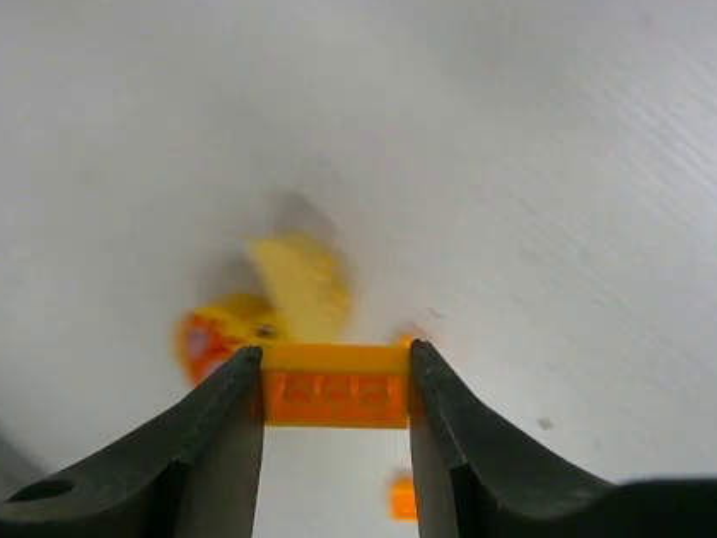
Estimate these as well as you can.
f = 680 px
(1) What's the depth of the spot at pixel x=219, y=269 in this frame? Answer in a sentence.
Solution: The spot at pixel x=219, y=269 sits 32.0 centimetres from the camera.
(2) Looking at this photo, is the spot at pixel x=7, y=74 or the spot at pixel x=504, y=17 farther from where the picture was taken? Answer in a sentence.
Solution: Of the spot at pixel x=7, y=74 and the spot at pixel x=504, y=17, the more distant from the viewpoint is the spot at pixel x=7, y=74.
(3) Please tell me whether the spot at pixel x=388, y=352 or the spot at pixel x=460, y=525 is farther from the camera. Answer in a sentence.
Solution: Of the spot at pixel x=388, y=352 and the spot at pixel x=460, y=525, the camera is farther from the spot at pixel x=388, y=352.
